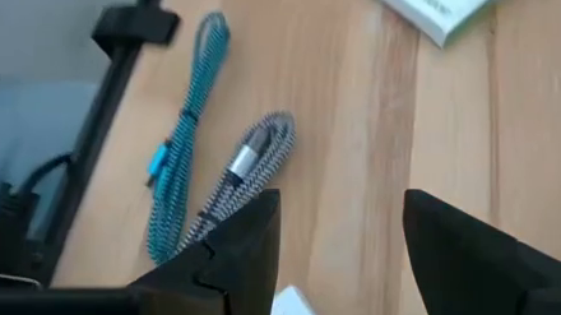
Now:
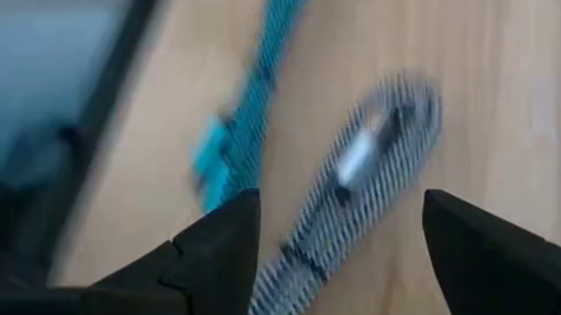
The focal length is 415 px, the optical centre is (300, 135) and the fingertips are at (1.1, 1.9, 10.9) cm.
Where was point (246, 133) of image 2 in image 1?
[179, 147]
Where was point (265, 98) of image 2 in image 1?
[192, 127]
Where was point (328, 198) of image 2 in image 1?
[227, 183]
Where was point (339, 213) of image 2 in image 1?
[230, 188]
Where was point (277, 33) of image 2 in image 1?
[199, 88]
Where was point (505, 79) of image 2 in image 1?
[338, 105]
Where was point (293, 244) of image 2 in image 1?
[206, 210]
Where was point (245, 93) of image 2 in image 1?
[179, 126]
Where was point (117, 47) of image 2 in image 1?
[101, 105]
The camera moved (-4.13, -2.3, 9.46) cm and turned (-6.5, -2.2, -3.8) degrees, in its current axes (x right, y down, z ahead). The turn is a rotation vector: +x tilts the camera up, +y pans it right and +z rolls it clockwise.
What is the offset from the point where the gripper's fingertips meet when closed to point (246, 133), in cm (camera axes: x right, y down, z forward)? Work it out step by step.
Same point in image 1: (179, 147)
Lens distortion: small
Without the rotation = (179, 147) rotated by (6.5, 2.2, 3.8) degrees = (197, 92)
Disparity in x = 197 − 246 = -49 px
Pixels from centre = 197 − 300 = -103 px
Depth = (focal length × move right − pixels from centre × move ahead) ÷ disparity = (415 × (-4.13) − (-103) × 9.46) ÷ (-49) = (-1713.95 − (-974.38)) ÷ (-49) = -739.57 ÷ (-49) = 15.1 cm
Right of the camera = (x − centre x) × depth ÷ focal length = (246 − 300) × 15.1 ÷ 415 = -2.0 cm
Down from the camera = (y − centre y) × depth ÷ focal length = (133 − 135) × 15.1 ÷ 415 = -0.1 cm
From the fingertips = (right, down, depth) − fingertips = (-2.0, -0.1, 15.1) − (1.1, 1.9, 10.9) = (-3.1, -2.0, 4.2) cm
Would closing now pinch that exact spot? no
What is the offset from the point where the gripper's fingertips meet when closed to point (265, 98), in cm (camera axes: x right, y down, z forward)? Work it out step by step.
Same point in image 1: (192, 127)
Lens distortion: small
Without the rotation = (192, 127) rotated by (6.5, 2.2, 3.8) degrees = (210, 73)
Disparity in x = 210 − 265 = -55 px
Pixels from centre = 210 − 300 = -90 px
Depth = (focal length × move right − pixels from centre × move ahead) ÷ disparity = (415 × (-4.13) − (-90) × 9.46) ÷ (-55) = (-1713.95 − (-851.4)) ÷ (-55) = -862.55 ÷ (-55) = 15.7 cm
Right of the camera = (x − centre x) × depth ÷ focal length = (265 − 300) × 15.7 ÷ 415 = -1.3 cm
Down from the camera = (y − centre y) × depth ÷ focal length = (98 − 135) × 15.7 ÷ 415 = -1.4 cm
From the fingertips = (right, down, depth) − fingertips = (-1.3, -1.4, 15.7) − (1.1, 1.9, 10.9) = (-2.4, -3.3, 4.8) cm
Would closing now pinch that exact spot? no
